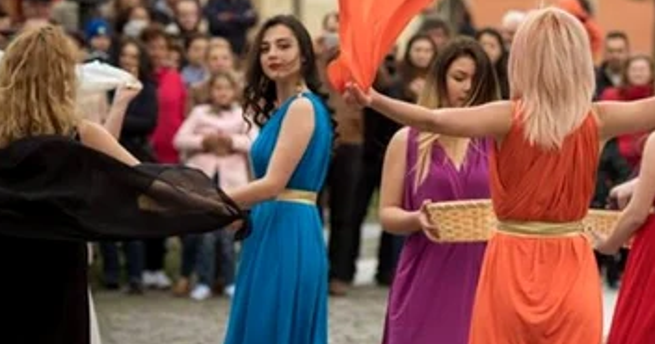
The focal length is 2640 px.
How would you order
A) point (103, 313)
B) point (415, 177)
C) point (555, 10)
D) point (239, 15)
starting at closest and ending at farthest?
point (555, 10) → point (415, 177) → point (103, 313) → point (239, 15)

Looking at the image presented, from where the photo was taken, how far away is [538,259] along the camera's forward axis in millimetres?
8788

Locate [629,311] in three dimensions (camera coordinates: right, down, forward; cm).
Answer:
(129, 60, 1125)

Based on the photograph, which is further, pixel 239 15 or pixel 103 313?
pixel 239 15

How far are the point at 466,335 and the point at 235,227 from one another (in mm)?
1053

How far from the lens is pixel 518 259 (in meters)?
8.80

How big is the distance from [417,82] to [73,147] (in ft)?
37.3

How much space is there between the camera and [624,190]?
11.9 metres

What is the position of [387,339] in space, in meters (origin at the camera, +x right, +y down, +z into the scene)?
(0.23, 0.64, 10.01)

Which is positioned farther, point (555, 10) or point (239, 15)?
point (239, 15)

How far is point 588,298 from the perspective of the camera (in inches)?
346

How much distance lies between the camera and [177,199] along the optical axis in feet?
31.6

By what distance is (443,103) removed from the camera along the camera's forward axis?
32.7 feet

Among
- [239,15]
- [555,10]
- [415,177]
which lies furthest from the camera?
[239,15]

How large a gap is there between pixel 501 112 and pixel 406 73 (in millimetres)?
12475

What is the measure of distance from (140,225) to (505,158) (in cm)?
156

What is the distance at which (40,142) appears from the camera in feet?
31.4

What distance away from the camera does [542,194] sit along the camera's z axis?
871 cm

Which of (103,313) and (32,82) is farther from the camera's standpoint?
(103,313)

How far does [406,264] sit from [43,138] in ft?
4.77

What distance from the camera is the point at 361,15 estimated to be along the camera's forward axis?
28.3ft

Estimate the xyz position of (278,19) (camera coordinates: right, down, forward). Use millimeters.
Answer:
(-200, -620, 10744)

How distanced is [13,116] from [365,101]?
181 centimetres
